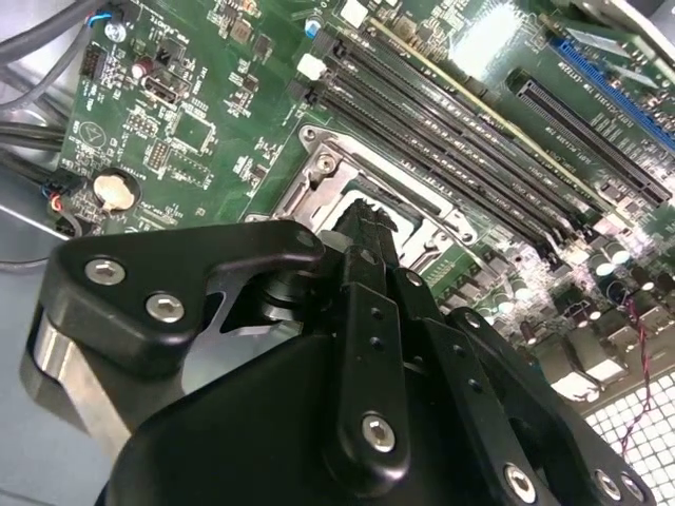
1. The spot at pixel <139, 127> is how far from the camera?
The camera sees the spot at pixel <139, 127> at a depth of 0.19 m.
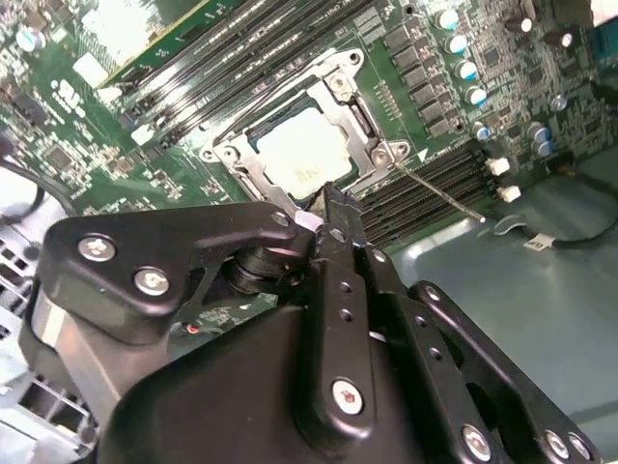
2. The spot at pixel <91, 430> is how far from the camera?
The camera sees the spot at pixel <91, 430> at a depth of 0.25 m.
